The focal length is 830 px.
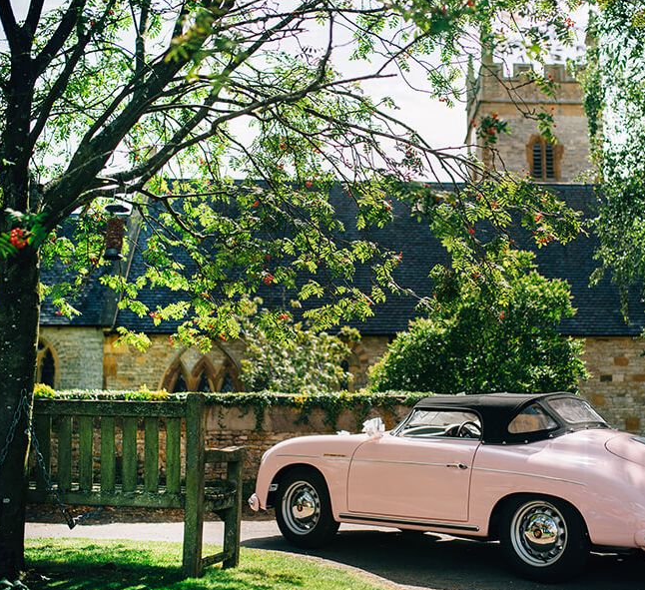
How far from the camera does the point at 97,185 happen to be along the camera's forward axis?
7.67m

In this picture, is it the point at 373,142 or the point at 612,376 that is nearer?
the point at 373,142

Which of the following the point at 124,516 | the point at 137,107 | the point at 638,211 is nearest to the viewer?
the point at 137,107

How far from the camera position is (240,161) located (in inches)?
379

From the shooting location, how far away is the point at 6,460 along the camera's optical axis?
683 centimetres

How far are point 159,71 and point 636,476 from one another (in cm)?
531

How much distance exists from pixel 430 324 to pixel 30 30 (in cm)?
972

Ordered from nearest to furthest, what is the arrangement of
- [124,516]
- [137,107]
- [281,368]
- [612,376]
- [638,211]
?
[137,107] → [124,516] → [638,211] → [281,368] → [612,376]

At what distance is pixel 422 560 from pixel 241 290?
3.33 m

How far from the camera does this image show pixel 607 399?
67.4ft

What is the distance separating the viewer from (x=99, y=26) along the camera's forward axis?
7.21 metres

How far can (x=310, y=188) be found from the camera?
31.9ft

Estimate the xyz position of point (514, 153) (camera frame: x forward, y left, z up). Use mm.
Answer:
(33093, -7706, 5684)

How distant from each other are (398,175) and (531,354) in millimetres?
8243

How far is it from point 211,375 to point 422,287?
5.86 meters

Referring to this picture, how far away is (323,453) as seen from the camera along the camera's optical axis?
860 centimetres

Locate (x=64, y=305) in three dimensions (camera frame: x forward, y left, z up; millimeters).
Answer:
(10182, 3150, -134)

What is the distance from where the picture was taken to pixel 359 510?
822 cm

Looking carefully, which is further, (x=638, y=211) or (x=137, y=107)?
(x=638, y=211)

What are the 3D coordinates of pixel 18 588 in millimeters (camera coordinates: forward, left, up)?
(6062, 2203, -2128)

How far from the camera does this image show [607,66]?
51.4 feet

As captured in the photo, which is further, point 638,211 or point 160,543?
point 638,211

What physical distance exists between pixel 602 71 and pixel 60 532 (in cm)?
1298
